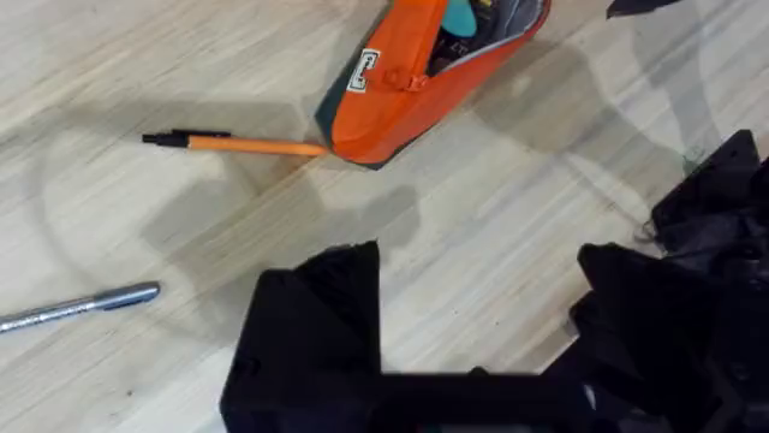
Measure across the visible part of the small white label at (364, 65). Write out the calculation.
Actual span ≈ 3.8 cm
Edge pixels: (354, 91), (372, 49)
Apparent span = √((372 − 354)² + (91 − 49)²) = 46 px
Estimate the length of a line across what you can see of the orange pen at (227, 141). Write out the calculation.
Actual span ≈ 14.2 cm
Edge pixels: (142, 137), (323, 147)
Apparent span = √((323 − 142)² + (147 − 137)²) = 181 px
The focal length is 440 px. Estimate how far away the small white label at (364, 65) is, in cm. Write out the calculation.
Distance from the camera = focal length × actual span / apparent span = 440 × 3.8 / 46 = 36.3 cm
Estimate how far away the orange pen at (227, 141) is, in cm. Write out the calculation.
Distance from the camera = focal length × actual span / apparent span = 440 × 14.2 / 181 = 34.5 cm
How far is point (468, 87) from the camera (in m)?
0.359
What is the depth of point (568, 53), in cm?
48.2
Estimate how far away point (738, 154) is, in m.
0.582
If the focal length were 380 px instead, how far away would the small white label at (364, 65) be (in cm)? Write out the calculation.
Distance from the camera = focal length × actual span / apparent span = 380 × 3.8 / 46 = 31.4 cm
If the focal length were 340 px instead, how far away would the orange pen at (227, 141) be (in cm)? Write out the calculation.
Distance from the camera = focal length × actual span / apparent span = 340 × 14.2 / 181 = 26.7 cm
